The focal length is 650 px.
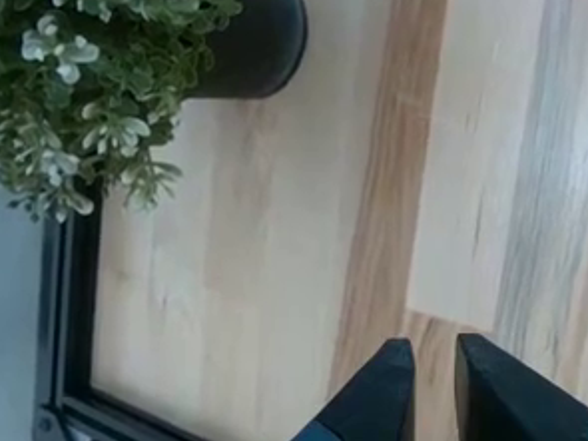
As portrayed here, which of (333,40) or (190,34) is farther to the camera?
(333,40)

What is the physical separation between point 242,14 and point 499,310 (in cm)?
17.0

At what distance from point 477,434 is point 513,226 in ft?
0.63

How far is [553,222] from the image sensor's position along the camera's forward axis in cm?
25.4

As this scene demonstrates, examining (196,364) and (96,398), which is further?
(96,398)

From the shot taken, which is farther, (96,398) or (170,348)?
(96,398)

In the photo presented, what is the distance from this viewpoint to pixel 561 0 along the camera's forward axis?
25.2 cm

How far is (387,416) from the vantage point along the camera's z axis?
7.2cm

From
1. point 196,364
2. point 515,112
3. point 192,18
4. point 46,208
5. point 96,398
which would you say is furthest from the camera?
point 96,398

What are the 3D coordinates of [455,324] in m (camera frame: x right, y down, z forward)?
(0.073, 0.046, 0.281)

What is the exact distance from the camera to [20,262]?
6.863 feet

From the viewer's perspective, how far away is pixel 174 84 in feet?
0.71

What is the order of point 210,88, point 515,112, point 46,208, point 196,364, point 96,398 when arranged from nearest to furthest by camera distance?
point 46,208 → point 515,112 → point 210,88 → point 196,364 → point 96,398

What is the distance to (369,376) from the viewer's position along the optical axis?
0.282 ft

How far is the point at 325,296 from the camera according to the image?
1.067 ft

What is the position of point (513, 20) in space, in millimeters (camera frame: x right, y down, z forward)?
(92, -83, 264)

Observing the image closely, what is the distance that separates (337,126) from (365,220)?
49 millimetres

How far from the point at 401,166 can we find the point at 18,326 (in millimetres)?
2055

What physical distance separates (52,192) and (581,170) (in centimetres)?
19.5

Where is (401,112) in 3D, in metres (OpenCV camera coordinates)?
(0.050, -0.049, 0.297)

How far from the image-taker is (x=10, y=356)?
84.44 inches

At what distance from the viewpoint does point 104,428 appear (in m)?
0.41

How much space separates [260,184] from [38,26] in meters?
0.18
